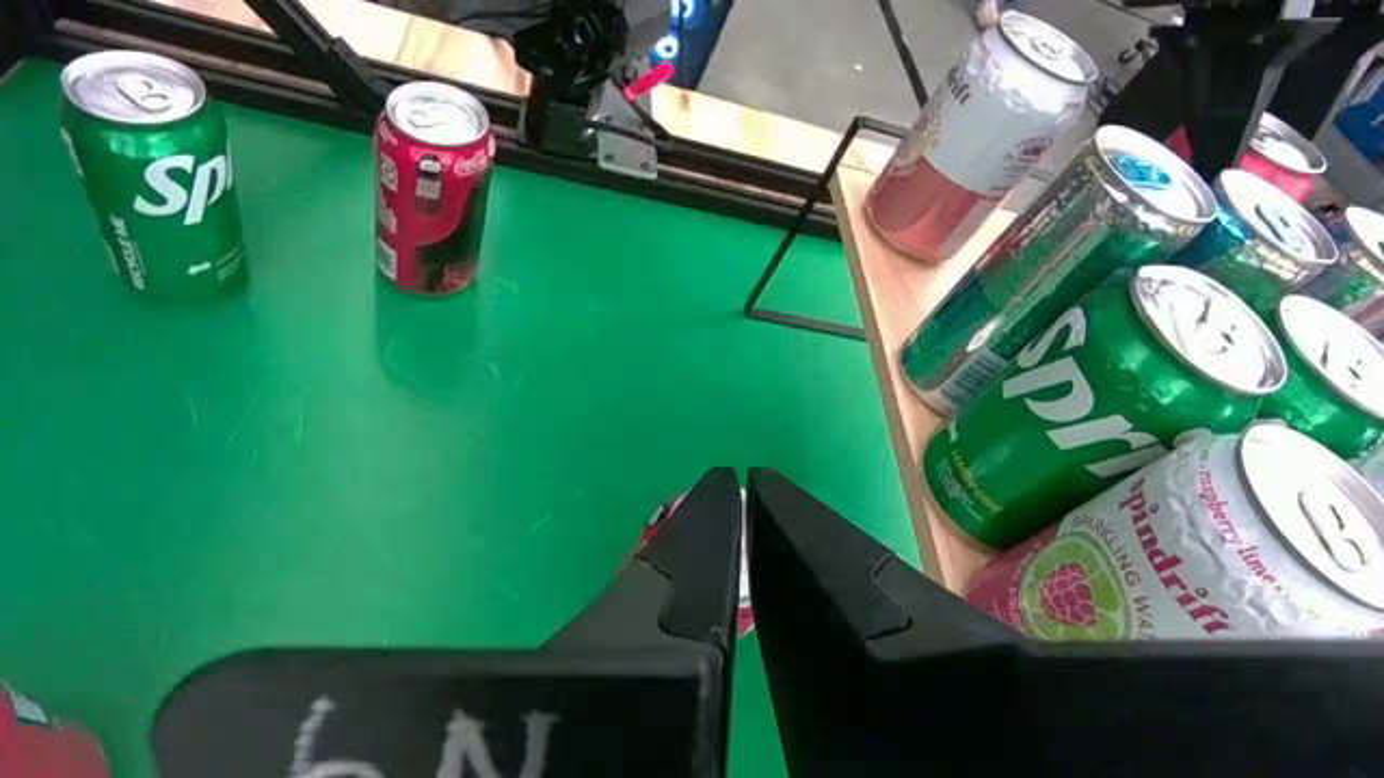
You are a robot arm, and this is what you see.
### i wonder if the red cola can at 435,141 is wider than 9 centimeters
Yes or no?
No

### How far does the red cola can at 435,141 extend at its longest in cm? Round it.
13 centimeters

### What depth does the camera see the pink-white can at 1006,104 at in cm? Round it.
33 centimeters

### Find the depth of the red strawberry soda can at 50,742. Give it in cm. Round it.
25 centimeters

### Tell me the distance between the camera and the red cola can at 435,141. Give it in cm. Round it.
37 centimeters

